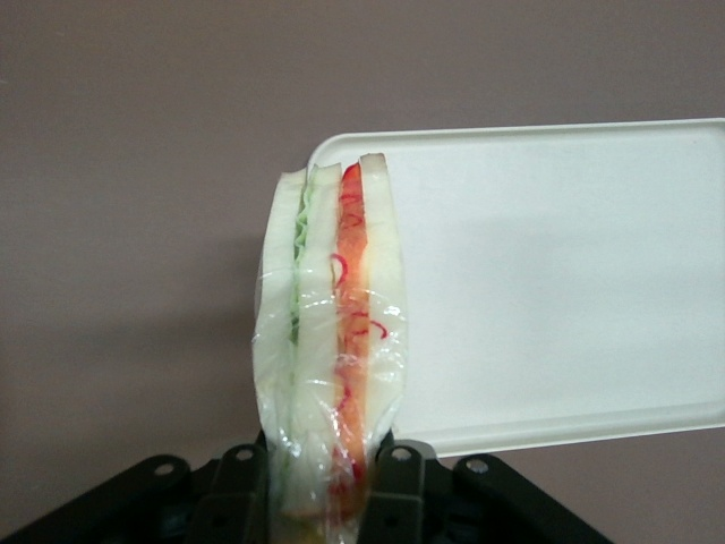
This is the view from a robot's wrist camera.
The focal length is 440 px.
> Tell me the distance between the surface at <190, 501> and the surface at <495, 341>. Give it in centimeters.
~30.5 centimeters
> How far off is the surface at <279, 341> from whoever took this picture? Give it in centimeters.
~13.9 centimeters
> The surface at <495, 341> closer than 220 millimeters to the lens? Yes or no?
No
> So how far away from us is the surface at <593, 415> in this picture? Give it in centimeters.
~38.1 centimeters
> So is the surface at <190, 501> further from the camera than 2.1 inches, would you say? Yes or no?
Yes
